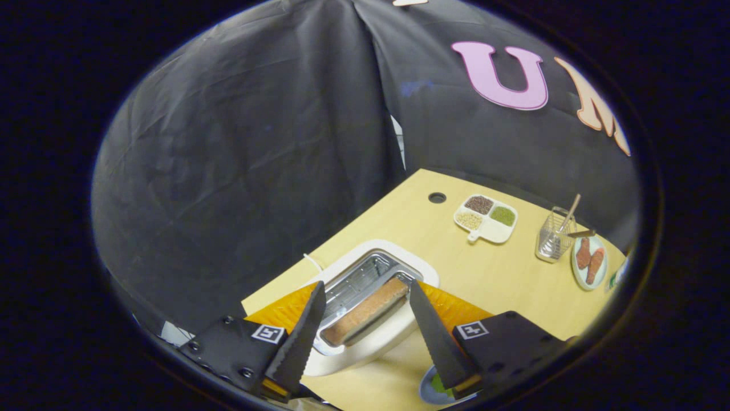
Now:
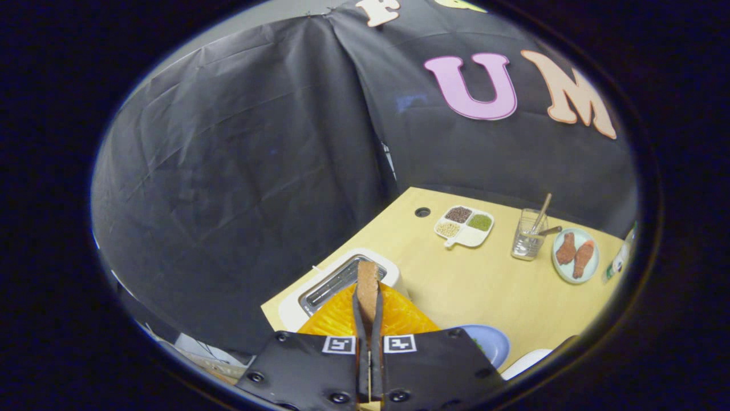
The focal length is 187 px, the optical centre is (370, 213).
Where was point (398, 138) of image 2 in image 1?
[413, 114]
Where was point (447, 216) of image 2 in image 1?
[467, 204]
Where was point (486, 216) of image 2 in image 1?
[509, 210]
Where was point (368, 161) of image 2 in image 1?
[376, 136]
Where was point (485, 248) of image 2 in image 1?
[508, 245]
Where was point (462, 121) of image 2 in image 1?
[487, 106]
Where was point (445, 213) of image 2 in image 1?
[464, 201]
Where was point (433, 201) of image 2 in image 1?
[448, 187]
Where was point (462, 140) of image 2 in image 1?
[485, 123]
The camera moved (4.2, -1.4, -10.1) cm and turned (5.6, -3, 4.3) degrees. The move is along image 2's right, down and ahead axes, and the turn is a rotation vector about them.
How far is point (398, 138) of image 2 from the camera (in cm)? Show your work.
Same point in image 1: (413, 114)
Lens distortion: too large to triangulate
Estimated depth ≈ 72.2 cm
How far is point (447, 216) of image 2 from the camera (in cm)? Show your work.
Same point in image 1: (467, 204)
Lens distortion: too large to triangulate
Estimated depth ≈ 53.6 cm
